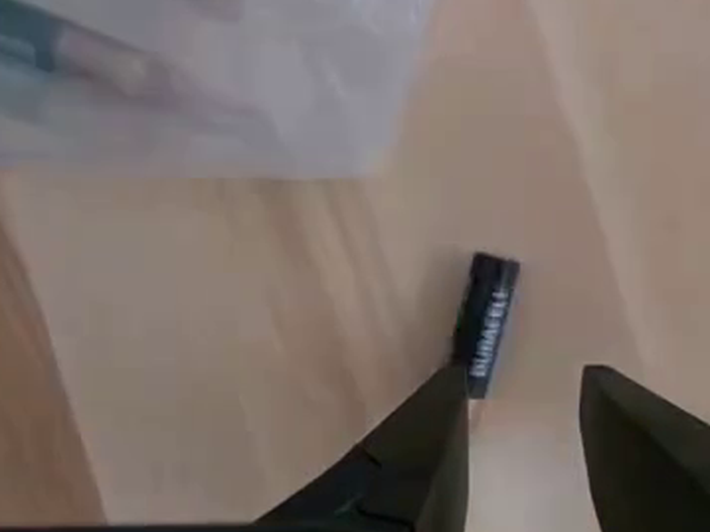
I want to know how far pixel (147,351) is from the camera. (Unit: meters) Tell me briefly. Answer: Pixel (147,351) sits about 0.162 meters away.
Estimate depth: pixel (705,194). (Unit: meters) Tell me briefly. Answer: That's 0.122 meters.
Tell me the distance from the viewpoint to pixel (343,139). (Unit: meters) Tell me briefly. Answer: About 0.145 meters from the camera.
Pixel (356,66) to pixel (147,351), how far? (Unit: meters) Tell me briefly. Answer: The distance is about 0.082 meters.
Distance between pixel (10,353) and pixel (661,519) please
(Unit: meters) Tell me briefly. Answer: Straight line: 0.158 meters.
